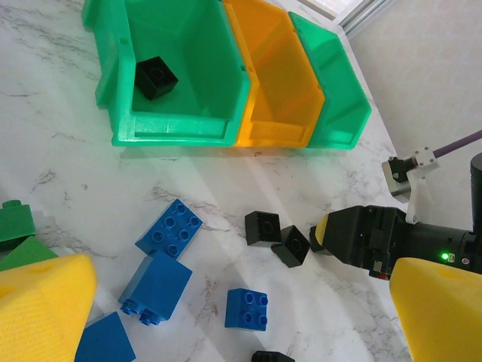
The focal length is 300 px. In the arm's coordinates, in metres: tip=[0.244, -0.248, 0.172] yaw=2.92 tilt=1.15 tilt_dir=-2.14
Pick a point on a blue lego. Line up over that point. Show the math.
Blue lego: pixel (176, 226)
Going straight down, the gripper lands at: (107, 309)
Offset right in the image ≈ 0.035 m
Offset up in the image ≈ 0.065 m
Image right, in the arm's axes = (cos(yaw), sin(yaw)) = (cos(2.92), sin(2.92)) = (-0.976, 0.220)
Image up, in the arm's axes = (-sin(yaw), cos(yaw)) = (-0.220, -0.976)
Move = offset right × image right + offset up × image up = 0.035 × (-0.976, 0.220) + 0.065 × (-0.220, -0.976) = (-0.048, -0.056) m
Target = tip + move = (0.244, -0.248) + (-0.048, -0.056) = (0.196, -0.304) m
Length of the move = √((-0.048)² + (-0.056)²) = 0.074 m
Lined up before moving (within 0.02 m)? 0.074 ≥ 0.02, so no
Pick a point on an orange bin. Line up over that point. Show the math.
Orange bin: pixel (287, 98)
Going straight down, the gripper lands at: (107, 309)
Offset right in the image ≈ 0.159 m
Offset up in the image ≈ 0.265 m
Image right, in the arm's axes = (cos(yaw), sin(yaw)) = (cos(2.92), sin(2.92)) = (-0.976, 0.220)
Image up, in the arm's axes = (-sin(yaw), cos(yaw)) = (-0.220, -0.976)
Move = offset right × image right + offset up × image up = 0.159 × (-0.976, 0.220) + 0.265 × (-0.220, -0.976) = (-0.213, -0.224) m
Target = tip + move = (0.244, -0.248) + (-0.213, -0.224) = (0.031, -0.472) m
Length of the move = √((-0.213)² + (-0.224)²) = 0.309 m
Lined up before moving (within 0.02 m)? 0.309 ≥ 0.02, so no
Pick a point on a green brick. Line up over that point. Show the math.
Green brick: pixel (31, 252)
Going straight down, the gripper lands at: (107, 309)
Offset right in the image ≈ -0.057 m
Offset up in the image ≈ 0.024 m
Image right, in the arm's axes = (cos(yaw), sin(yaw)) = (cos(2.92), sin(2.92)) = (-0.976, 0.220)
Image up, in the arm's axes = (-sin(yaw), cos(yaw)) = (-0.220, -0.976)
Move = offset right × image right + offset up × image up = -0.057 × (-0.976, 0.220) + 0.024 × (-0.220, -0.976) = (0.050, -0.036) m
Target = tip + move = (0.244, -0.248) + (0.050, -0.036) = (0.294, -0.284) m
Length of the move = √(0.050² + (-0.036)²) = 0.062 m
Lined up before moving (within 0.02 m)? 0.062 ≥ 0.02, so no
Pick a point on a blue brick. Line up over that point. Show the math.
Blue brick: pixel (246, 305)
Going straight down, the gripper lands at: (107, 309)
Offset right in the image ≈ 0.108 m
Offset up in the image ≈ 0.009 m
Image right, in the arm's axes = (cos(yaw), sin(yaw)) = (cos(2.92), sin(2.92)) = (-0.976, 0.220)
Image up, in the arm's axes = (-sin(yaw), cos(yaw)) = (-0.220, -0.976)
Move = offset right × image right + offset up × image up = 0.108 × (-0.976, 0.220) + 0.009 × (-0.220, -0.976) = (-0.107, 0.015) m
Target = tip + move = (0.244, -0.248) + (-0.107, 0.015) = (0.137, -0.233) m
Length of the move = √((-0.107)² + 0.015²) = 0.108 m
Lined up before moving (within 0.02 m)? 0.108 ≥ 0.02, so no
